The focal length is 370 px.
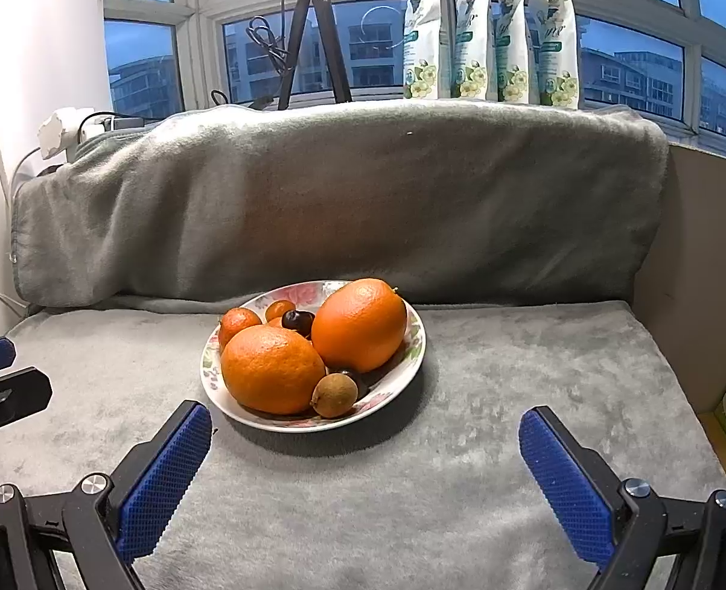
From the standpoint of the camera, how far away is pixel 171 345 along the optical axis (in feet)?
1.112

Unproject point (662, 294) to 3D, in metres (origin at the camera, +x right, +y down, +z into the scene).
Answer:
(0.355, -0.002, 0.336)

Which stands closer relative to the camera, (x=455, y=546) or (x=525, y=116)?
(x=455, y=546)

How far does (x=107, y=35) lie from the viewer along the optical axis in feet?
1.837

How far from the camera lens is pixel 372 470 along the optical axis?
0.214m

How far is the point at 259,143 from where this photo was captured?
30.1cm

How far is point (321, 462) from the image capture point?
22.2 cm

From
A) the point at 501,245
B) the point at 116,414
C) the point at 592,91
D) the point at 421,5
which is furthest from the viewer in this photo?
the point at 592,91

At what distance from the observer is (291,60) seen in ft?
1.155

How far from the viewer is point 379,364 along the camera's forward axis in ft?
0.878

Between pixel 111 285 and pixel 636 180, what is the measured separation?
59.4 cm

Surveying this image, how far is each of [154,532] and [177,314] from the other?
0.365 meters

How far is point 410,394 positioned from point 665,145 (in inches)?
13.31

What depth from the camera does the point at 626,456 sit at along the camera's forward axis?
18.7 centimetres

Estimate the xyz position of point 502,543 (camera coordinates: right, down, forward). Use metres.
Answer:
(0.075, 0.134, 0.158)

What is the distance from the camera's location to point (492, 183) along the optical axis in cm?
30.3

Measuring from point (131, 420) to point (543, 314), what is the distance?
1.268 feet

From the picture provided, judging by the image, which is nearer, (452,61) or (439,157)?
(439,157)

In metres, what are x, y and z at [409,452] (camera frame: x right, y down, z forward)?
(0.030, 0.101, 0.223)

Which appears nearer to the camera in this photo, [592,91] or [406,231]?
[406,231]

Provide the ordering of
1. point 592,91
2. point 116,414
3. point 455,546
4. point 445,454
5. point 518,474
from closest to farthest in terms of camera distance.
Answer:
point 455,546 < point 518,474 < point 445,454 < point 116,414 < point 592,91

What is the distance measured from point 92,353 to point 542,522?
1.450ft

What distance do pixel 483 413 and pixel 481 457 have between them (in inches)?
1.52
